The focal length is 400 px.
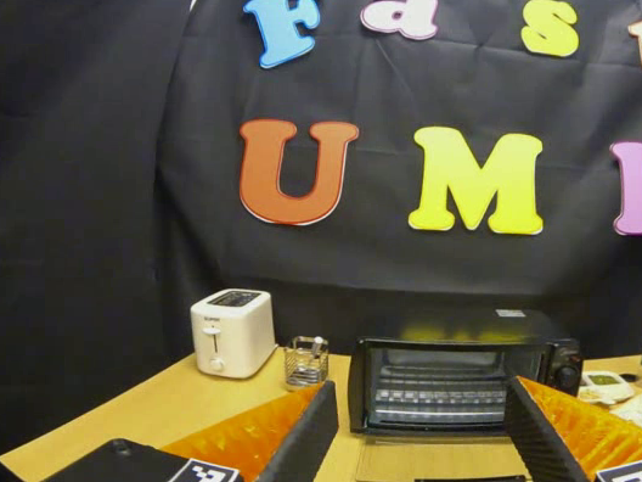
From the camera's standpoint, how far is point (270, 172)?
3.106 feet

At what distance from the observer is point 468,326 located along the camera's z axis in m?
0.535

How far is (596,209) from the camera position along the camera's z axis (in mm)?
777

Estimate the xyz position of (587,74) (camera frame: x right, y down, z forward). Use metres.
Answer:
(0.709, -0.531, 0.792)

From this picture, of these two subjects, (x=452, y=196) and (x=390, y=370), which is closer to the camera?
(x=390, y=370)

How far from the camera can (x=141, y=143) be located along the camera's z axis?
890mm

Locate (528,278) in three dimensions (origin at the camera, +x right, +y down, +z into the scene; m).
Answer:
(0.482, 0.107, 0.817)

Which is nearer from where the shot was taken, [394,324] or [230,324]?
[394,324]

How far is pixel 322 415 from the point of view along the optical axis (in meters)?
0.132

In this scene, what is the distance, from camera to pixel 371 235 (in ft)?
2.956

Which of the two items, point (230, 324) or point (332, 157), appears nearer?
point (230, 324)

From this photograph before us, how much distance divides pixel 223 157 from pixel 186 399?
64.9 centimetres

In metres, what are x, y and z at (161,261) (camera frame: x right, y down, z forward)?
(-0.438, 0.065, 0.991)

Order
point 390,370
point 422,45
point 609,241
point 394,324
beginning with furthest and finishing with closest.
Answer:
1. point 422,45
2. point 609,241
3. point 390,370
4. point 394,324

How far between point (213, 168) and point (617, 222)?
1.039 metres

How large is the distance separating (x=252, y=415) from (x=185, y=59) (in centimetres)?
110.5

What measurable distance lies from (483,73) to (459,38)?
0.142 m

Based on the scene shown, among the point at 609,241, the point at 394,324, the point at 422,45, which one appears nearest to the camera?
the point at 394,324

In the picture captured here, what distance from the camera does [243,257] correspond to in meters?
0.950

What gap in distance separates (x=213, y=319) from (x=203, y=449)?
1.956 ft

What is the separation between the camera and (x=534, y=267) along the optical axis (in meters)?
0.815

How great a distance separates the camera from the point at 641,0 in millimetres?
684

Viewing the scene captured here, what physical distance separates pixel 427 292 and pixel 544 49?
83.1 centimetres
